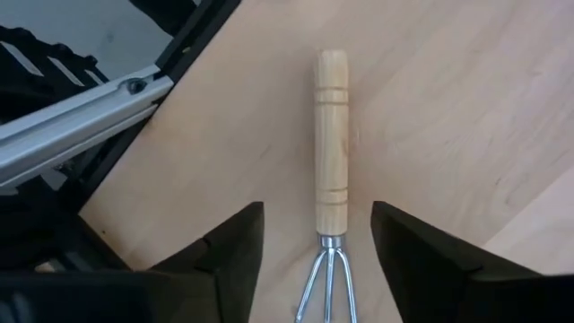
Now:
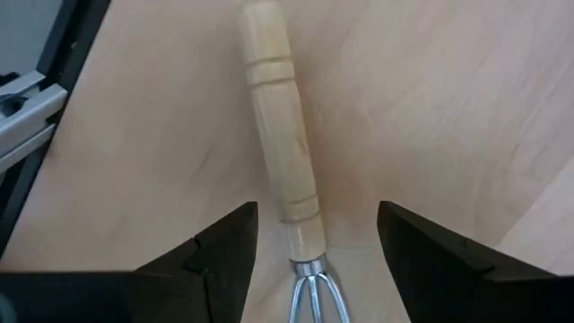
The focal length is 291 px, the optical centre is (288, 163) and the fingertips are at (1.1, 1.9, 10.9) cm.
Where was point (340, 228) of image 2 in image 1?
[360, 217]
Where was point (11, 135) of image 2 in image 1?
[126, 110]
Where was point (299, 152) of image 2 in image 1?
[341, 155]
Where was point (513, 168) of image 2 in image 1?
[494, 196]
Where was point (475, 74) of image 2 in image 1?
[476, 123]
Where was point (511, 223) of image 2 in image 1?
[489, 236]
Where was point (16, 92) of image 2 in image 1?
[141, 77]
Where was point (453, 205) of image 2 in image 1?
[447, 214]
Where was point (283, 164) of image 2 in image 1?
[328, 161]
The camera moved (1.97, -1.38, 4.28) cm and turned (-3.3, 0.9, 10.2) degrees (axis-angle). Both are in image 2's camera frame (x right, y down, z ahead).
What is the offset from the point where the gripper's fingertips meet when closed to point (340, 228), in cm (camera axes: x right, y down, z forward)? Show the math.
Match in image 1: (360, 217)
Lens distortion: small
With the camera's turn undone = (360, 217) rotated by (3.3, -0.9, -10.2) degrees = (361, 187)
Disparity in y = 187 - 228 = -41 px
Pixels from centre = 187 - 163 = 24 px
Depth = (focal length * move down - pixels from centre * move ahead) / disparity = (291 * (-1.38) - 24 * 4.28) / (-41) = (-401.58 - 102.72) / (-41) = -504.3 / (-41) = 12.3 cm
Right of the camera = (x - centre x) * depth / focal length = (340 - 288) * 12.3 / 291 = 2.2 cm
Down from the camera = (y - centre y) * depth / focal length = (228 - 163) * 12.3 / 291 = 2.7 cm
Offset = (right, down, depth) - fingertips = (2.2, 2.7, 12.3) - (1.1, 1.9, 10.9) = (1.1, 0.8, 1.4) cm
Between the fingers? maybe
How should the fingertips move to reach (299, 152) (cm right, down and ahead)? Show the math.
Match in image 1: (341, 155)
Lens distortion: small
With the camera's turn undone = (341, 155) rotated by (3.3, -0.9, -10.2) degrees = (333, 129)
Disparity in x = 333 - 299 = 34 px
Pixels from centre = 333 - 288 = 45 px
Depth = (focal length * move right - pixels from centre * move ahead) / disparity = (291 * 1.97 - 45 * 4.28) / 34 = (573.27 - 192.6) / 34 = 380.67 / 34 = 11.2 cm
Right of the camera = (x - centre x) * depth / focal length = (299 - 288) * 11.2 / 291 = 0.4 cm
Down from the camera = (y - centre y) * depth / focal length = (152 - 163) * 11.2 / 291 = -0.4 cm
Offset = (right, down, depth) - fingertips = (0.4, -0.4, 11.2) - (1.1, 1.9, 10.9) = (-0.7, -2.3, 0.3) cm
Between the fingers? no
